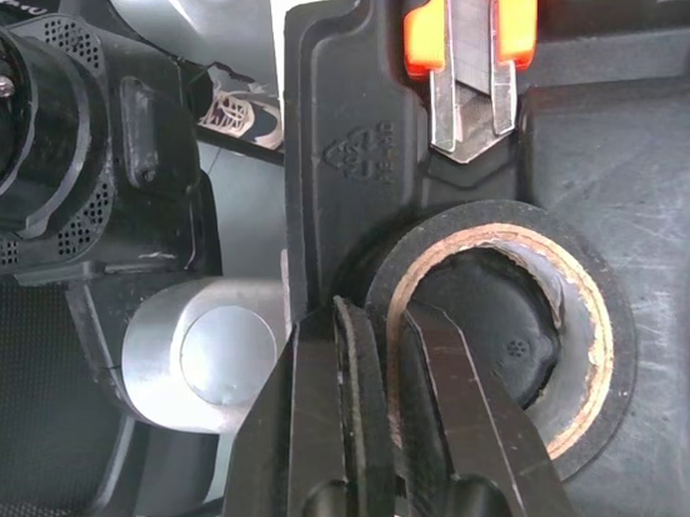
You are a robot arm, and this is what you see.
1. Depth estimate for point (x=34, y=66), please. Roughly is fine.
7 inches
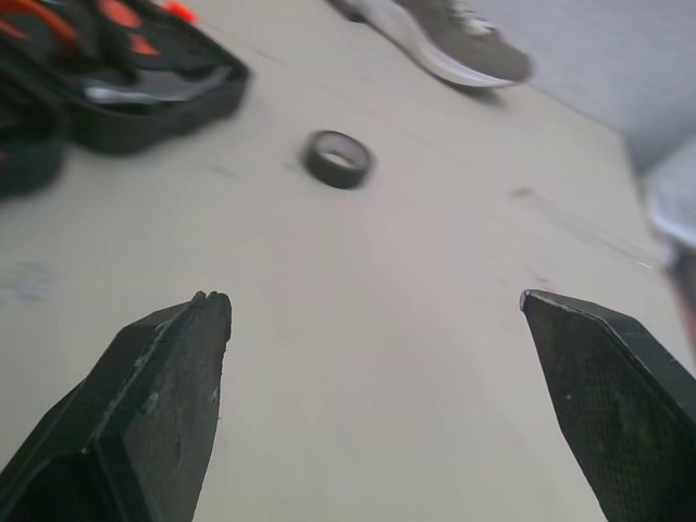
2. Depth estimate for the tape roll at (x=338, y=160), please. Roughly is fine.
11 inches
